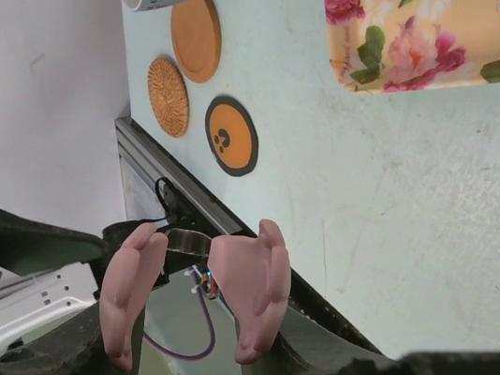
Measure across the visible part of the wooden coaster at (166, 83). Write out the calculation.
Actual size ~ 9.4 cm
Opposite edges: (161, 58), (175, 137)
Size in the image = sqrt((175 - 161)**2 + (137 - 58)**2) = 80 px
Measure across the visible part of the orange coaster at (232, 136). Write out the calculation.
Actual size ~ 8.4 cm
Opposite edges: (217, 97), (246, 174)
Size in the image = sqrt((246 - 217)**2 + (174 - 97)**2) = 82 px
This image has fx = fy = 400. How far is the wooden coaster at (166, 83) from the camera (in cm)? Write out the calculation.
Depth = focal length * actual size / size in the image = 400 * 9.4 / 80 = 47.0 cm
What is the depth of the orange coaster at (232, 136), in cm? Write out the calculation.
Depth = focal length * actual size / size in the image = 400 * 8.4 / 82 = 41.0 cm
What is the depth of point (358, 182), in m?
0.286
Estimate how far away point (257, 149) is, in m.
0.379
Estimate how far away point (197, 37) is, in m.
0.400
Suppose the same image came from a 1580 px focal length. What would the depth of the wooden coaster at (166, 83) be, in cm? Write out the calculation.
Depth = focal length * actual size / size in the image = 1580 * 9.4 / 80 = 185.7 cm
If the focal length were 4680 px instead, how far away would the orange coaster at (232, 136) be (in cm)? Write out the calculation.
Depth = focal length * actual size / size in the image = 4680 * 8.4 / 82 = 479.4 cm
